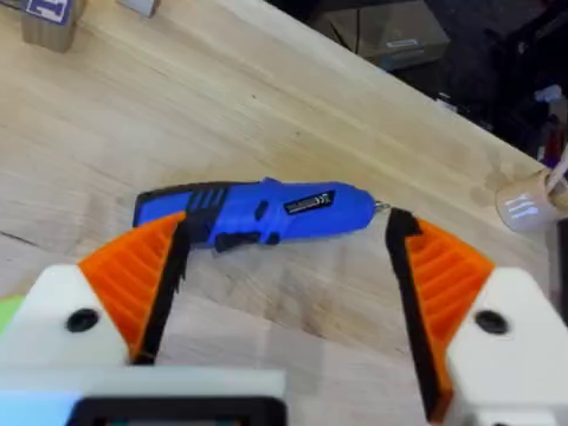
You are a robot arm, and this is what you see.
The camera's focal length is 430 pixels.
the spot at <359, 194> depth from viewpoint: 36.8 cm
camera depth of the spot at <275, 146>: 39.9 cm
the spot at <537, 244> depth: 53.1 cm
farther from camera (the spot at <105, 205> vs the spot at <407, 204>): the spot at <407, 204>
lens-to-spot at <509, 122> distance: 199.4 cm
